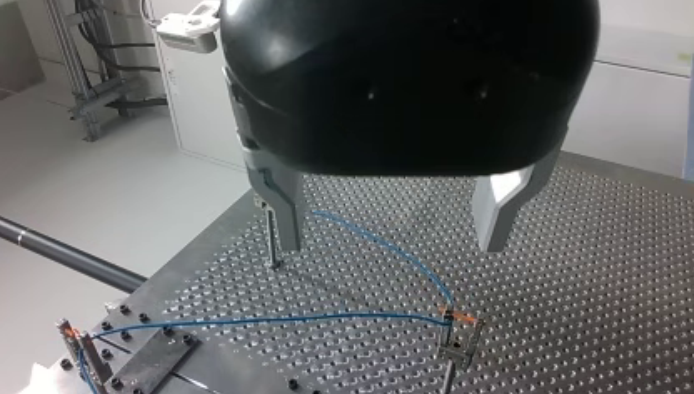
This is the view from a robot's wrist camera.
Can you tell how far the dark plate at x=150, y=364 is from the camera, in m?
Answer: 0.570 meters
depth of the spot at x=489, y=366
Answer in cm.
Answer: 58.2 centimeters
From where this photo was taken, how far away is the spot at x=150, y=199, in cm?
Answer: 197.6 centimeters
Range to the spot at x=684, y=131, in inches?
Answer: 50.0 inches
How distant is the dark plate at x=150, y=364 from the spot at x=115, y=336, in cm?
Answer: 6.9 centimeters
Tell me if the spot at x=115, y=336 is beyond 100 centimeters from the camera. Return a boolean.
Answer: false
